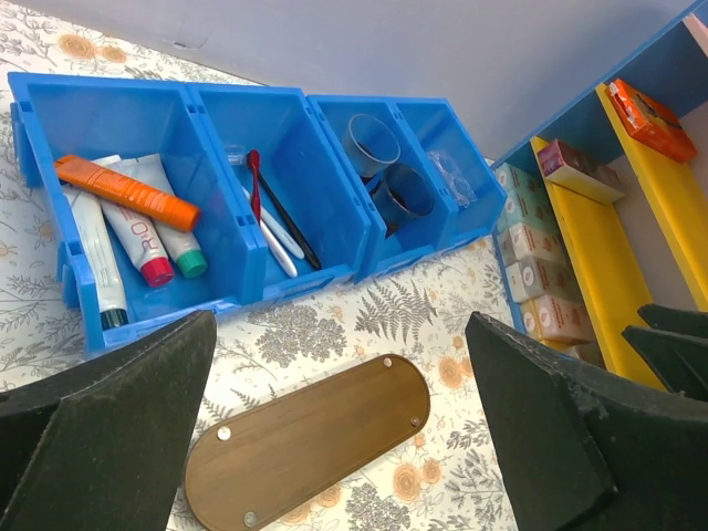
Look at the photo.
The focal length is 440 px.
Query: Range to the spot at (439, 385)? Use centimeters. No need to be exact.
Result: 60 cm
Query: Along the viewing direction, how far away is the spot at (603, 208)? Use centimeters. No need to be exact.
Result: 80 cm
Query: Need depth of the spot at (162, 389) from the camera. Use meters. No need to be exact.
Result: 0.11 m
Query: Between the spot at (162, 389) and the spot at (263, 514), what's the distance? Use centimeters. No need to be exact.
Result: 34 cm
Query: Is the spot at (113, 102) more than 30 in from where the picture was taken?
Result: no
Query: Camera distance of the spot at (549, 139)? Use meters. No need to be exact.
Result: 0.80 m
